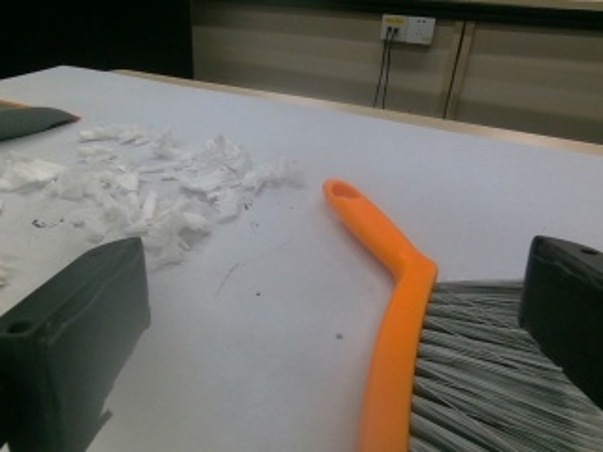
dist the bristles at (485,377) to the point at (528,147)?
293 millimeters
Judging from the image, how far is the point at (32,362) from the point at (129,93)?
509 millimeters
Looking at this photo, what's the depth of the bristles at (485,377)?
162 millimeters
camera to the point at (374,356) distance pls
165 millimeters
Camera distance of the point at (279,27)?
1516 millimeters
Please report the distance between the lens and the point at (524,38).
1256 millimeters
